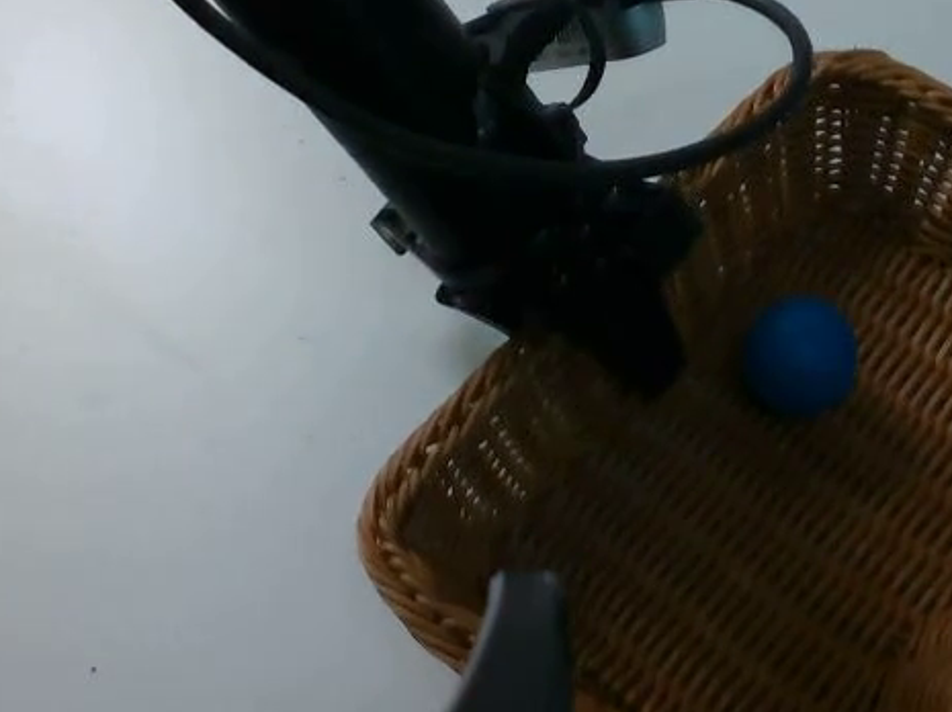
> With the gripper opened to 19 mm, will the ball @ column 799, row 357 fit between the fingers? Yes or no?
no
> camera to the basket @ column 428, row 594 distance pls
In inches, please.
15.8 in
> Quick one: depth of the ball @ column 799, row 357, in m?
0.453 m
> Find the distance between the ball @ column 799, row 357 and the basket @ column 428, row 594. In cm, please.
16.1 cm
